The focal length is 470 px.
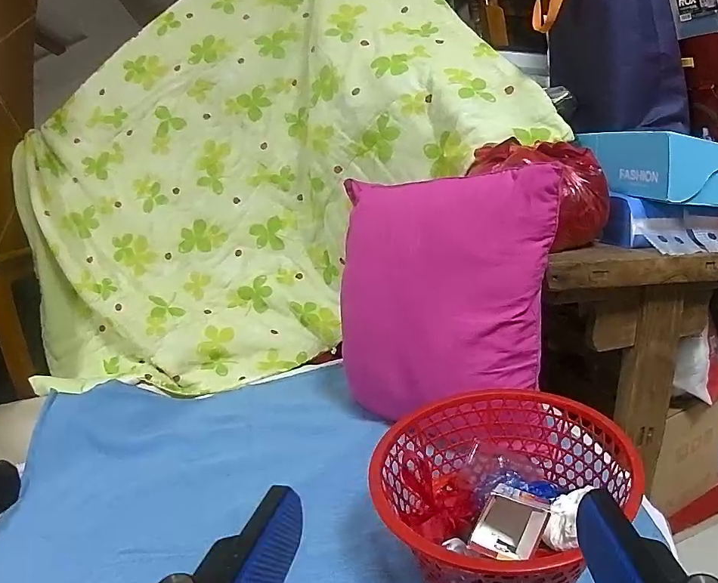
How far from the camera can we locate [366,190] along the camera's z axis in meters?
0.749

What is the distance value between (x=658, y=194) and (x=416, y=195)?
0.365 m

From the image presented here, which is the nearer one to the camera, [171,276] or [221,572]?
[221,572]

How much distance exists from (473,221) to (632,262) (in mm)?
241

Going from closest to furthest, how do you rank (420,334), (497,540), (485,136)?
(497,540)
(420,334)
(485,136)

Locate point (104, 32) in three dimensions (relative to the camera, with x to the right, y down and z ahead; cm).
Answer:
(-236.2, -240.0, 326.2)

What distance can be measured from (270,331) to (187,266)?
31.0cm

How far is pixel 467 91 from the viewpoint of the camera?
0.803m

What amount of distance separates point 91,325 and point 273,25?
3.237 feet

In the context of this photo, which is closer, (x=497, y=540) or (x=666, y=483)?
(x=497, y=540)

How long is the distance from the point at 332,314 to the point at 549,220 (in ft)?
2.467

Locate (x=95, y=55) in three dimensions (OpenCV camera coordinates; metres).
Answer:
(-2.428, -2.194, 3.307)

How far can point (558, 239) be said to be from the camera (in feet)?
1.957

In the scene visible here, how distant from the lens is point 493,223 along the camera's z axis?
51.6cm

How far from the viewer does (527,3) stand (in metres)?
1.368

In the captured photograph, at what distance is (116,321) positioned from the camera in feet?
3.552

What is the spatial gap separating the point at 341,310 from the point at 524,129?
44.3 centimetres

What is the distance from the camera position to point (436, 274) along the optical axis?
571 millimetres

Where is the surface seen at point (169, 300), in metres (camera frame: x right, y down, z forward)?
(-0.504, 0.010, 1.167)

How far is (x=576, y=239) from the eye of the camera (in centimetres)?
60.7

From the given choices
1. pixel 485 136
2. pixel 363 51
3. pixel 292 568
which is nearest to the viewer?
pixel 292 568

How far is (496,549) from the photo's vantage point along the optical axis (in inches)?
11.47

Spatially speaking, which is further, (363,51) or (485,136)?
(363,51)
